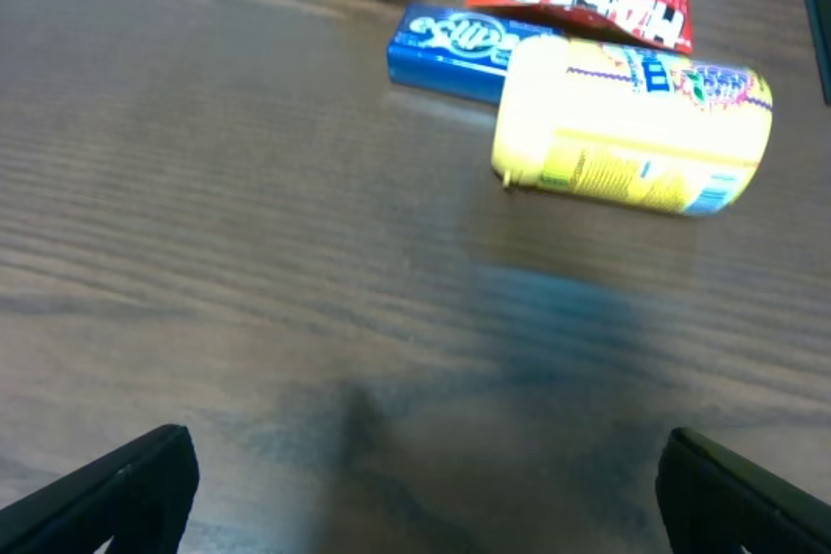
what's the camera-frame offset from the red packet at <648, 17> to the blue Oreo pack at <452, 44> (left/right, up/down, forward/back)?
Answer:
Left 3.8 inches / down 0.8 inches / back 0.6 inches
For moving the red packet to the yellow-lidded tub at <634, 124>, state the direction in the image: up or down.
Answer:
Down
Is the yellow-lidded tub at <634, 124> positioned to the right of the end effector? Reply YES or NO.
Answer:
YES
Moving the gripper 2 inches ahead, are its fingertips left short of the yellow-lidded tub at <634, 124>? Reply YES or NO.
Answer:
YES
